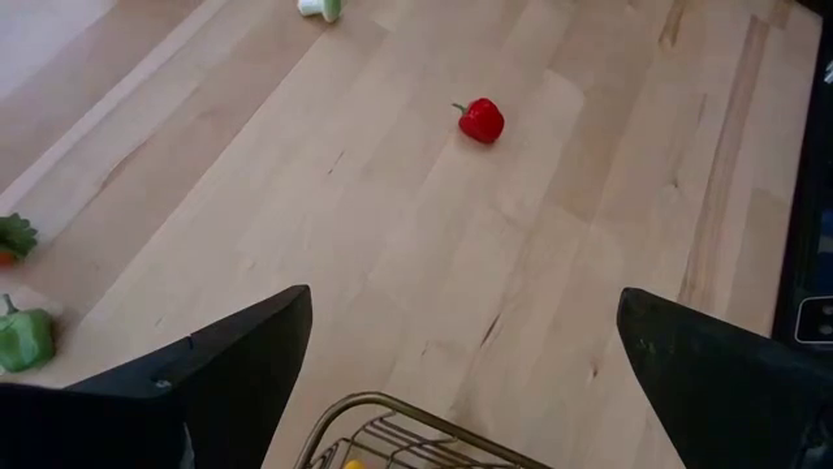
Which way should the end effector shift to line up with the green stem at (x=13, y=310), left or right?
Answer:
left
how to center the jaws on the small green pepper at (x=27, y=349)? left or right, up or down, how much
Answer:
23.0 centimetres left, 8.2 centimetres down
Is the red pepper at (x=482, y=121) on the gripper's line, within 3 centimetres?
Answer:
no
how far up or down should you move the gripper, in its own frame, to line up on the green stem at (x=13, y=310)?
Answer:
7.0 centimetres down
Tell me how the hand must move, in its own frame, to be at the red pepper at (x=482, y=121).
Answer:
3.9 centimetres right, 2.8 centimetres up, 25.6 centimetres forward
